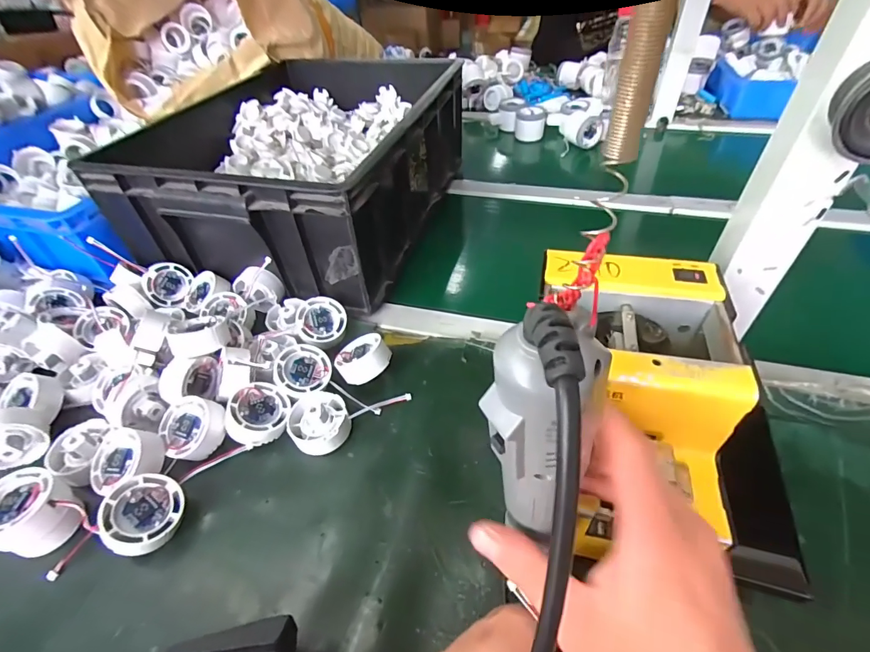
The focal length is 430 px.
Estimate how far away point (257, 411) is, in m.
0.387
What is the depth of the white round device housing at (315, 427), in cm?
39.8
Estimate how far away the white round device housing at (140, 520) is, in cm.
33.5
